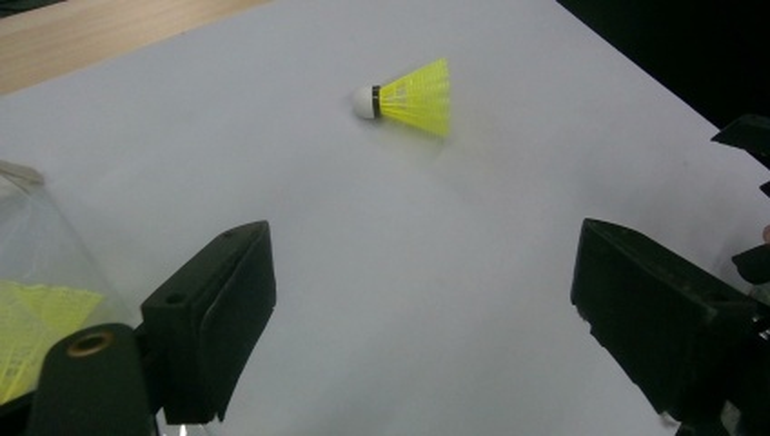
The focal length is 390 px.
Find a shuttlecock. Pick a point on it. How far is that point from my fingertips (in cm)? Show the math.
Where the fingertips would meet: at (421, 240), depth ≈ 11.2 cm
Shuttlecock: at (409, 100), depth ≈ 31.7 cm
Ahead = object depth − fingertip depth = 31.7 − 11.2 = 20.5 cm
Right of the fingertips ≈ 1.0 cm
Down from the fingertips ≈ -10.1 cm
Straight-line distance = √(ahead² + right² + down²) = √(20.5² + 1.0² + (-10.1)²) = 22.9 cm
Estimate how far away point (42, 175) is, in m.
0.263
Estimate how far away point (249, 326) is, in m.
0.083
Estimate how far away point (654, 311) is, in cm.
7.0
